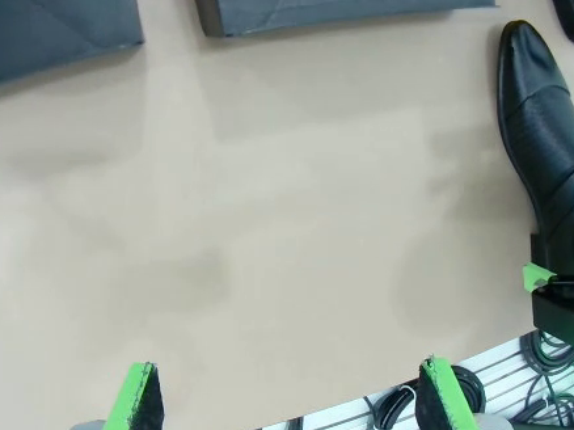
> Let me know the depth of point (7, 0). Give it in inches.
9.1
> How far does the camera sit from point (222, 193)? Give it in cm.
35.0
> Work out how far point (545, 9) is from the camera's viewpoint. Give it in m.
0.402
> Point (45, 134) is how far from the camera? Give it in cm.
31.3
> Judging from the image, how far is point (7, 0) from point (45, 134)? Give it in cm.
10.9
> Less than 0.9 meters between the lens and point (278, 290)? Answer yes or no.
Yes.
